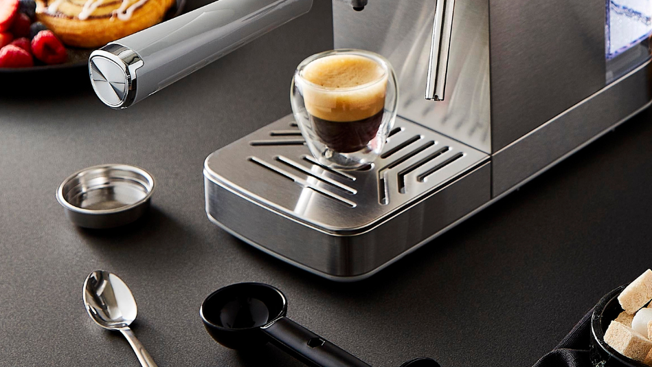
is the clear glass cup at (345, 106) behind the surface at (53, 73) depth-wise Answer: no
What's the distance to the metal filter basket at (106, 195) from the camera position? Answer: I'd say 115.3 cm.
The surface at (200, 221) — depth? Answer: Maybe 113.0 cm.
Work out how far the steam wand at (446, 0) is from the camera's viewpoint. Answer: Somewhere near 108.2 cm.
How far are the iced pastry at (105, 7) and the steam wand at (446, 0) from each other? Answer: It's about 34.7 cm.
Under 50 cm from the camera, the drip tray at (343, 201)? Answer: no
